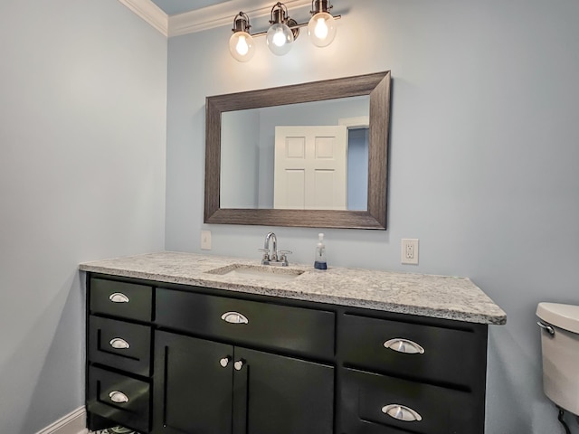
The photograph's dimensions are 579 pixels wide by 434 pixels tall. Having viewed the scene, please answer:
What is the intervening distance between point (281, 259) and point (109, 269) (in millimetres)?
868

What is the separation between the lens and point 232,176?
1.96m

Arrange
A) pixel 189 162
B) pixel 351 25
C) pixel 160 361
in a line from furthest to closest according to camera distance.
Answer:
pixel 189 162 → pixel 351 25 → pixel 160 361

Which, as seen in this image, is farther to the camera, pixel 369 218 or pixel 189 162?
pixel 189 162

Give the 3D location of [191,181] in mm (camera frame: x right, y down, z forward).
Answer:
(-647, -236, 2059)

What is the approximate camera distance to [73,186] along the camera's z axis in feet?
5.13

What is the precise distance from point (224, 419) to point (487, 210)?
4.79 feet

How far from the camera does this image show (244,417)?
124 centimetres

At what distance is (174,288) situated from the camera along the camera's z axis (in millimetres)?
1383

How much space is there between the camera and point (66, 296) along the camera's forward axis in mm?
1562

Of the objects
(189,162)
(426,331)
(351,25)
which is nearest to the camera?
(426,331)

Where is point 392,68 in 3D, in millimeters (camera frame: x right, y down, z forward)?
(520, -753, 1580)

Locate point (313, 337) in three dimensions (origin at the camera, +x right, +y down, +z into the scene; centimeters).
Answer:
(9, 44, 113)

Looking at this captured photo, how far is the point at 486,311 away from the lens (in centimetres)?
94

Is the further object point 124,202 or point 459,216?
point 124,202

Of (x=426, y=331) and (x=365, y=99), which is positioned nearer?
(x=426, y=331)

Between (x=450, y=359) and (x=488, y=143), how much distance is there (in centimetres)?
99

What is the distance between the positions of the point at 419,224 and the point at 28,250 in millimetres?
1812

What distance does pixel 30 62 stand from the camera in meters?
1.37

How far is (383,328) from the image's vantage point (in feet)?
3.41

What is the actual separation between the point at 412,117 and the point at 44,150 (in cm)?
175

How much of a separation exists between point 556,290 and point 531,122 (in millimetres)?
735

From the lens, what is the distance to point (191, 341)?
134cm
